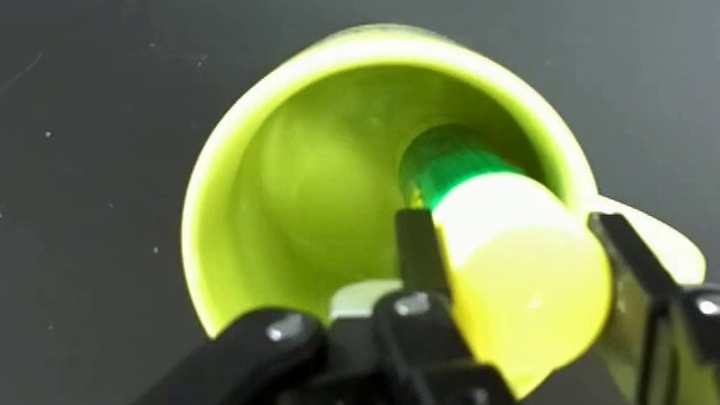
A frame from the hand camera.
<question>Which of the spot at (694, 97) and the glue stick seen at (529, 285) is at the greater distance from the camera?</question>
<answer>the spot at (694, 97)</answer>
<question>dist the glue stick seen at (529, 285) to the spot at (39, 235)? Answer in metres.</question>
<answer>0.184 metres</answer>
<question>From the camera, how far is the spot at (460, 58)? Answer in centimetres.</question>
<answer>16.9 centimetres</answer>
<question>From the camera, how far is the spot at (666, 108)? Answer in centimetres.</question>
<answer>26.6 centimetres</answer>
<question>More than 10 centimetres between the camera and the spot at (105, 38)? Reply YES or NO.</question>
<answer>YES</answer>
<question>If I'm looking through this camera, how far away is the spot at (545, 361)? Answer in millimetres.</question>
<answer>156 millimetres</answer>
